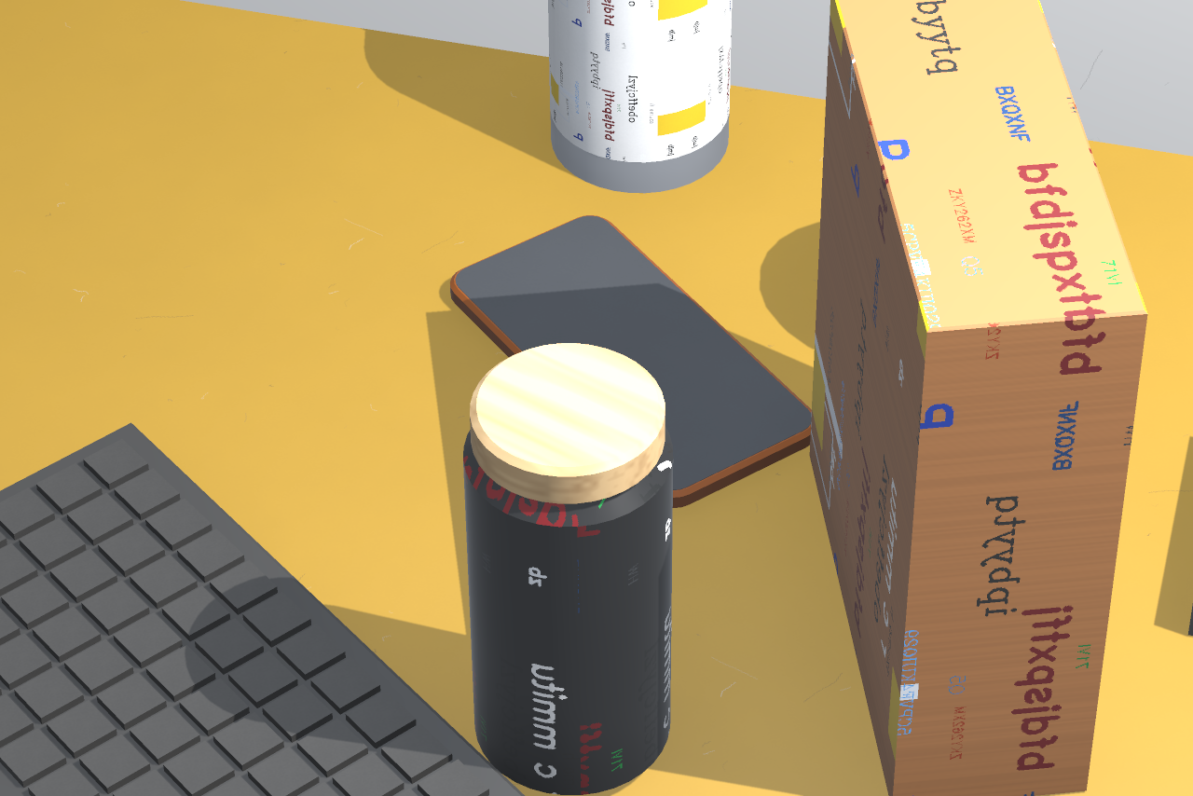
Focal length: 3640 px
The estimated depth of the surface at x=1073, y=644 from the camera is 110.6 cm.
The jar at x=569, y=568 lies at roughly 107.7 cm from the camera.
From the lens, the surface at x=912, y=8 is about 112.0 cm away.
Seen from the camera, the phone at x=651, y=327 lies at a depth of 130.6 cm.
